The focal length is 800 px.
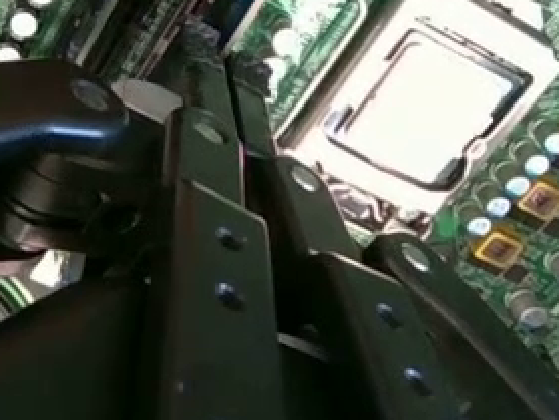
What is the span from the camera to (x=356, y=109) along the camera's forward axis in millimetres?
196

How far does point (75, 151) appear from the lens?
0.348 feet

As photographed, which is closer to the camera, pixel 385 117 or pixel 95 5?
pixel 95 5

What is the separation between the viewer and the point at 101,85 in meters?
0.115

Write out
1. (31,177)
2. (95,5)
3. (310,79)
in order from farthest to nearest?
(310,79)
(95,5)
(31,177)

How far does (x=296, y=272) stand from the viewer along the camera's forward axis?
10.8 cm

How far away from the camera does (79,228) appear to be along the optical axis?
11.0 centimetres

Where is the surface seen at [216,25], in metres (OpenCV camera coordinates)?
(-0.014, -0.042, 0.179)

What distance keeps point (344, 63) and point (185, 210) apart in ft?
0.338

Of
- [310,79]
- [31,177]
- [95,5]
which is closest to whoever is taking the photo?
[31,177]

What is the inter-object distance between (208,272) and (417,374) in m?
0.025

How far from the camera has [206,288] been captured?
8.5 centimetres

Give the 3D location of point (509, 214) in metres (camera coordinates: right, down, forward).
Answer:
(0.060, 0.000, 0.225)

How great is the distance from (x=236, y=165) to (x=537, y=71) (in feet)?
0.354

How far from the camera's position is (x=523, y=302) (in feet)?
0.804

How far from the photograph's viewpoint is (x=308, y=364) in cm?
9.3

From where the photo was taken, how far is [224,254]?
0.092m

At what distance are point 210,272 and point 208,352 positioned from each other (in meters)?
0.014

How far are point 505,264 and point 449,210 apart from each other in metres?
0.029

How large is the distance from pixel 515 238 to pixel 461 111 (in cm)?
4.7

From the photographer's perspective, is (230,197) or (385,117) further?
(385,117)

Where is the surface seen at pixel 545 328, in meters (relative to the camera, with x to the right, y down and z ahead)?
(0.077, 0.034, 0.255)
